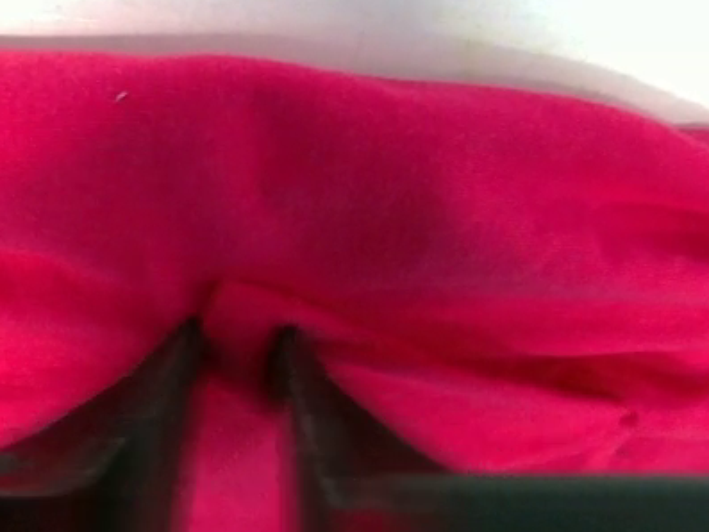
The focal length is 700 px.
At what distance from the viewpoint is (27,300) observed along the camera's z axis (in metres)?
0.12

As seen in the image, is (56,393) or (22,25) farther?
(56,393)

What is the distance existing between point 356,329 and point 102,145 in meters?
0.07

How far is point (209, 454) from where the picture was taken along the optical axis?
0.16 metres

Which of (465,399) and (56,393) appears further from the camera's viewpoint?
(465,399)

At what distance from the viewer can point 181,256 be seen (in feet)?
0.43

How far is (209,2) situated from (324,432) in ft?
0.24

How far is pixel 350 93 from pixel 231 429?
0.265ft

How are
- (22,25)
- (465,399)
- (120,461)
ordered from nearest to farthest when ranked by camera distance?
(120,461) → (22,25) → (465,399)

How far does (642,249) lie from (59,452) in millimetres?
121

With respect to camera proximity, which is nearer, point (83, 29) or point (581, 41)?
point (83, 29)

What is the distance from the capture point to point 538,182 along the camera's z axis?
0.14 meters

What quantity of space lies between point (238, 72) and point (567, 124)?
0.202 feet

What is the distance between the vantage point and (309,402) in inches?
3.89

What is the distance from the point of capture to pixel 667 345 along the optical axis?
0.17m

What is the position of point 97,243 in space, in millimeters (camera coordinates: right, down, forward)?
(-47, -4, 123)

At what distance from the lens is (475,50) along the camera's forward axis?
13.0cm

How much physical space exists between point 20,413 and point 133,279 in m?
0.04

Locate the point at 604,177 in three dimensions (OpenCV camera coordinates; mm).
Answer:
(48, -17, 141)

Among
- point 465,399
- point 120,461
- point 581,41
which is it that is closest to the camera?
point 120,461

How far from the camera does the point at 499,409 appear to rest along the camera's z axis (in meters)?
0.17

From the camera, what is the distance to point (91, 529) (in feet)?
0.18

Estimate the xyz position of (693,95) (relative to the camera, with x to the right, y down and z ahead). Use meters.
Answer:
(0.067, -0.034, 0.146)
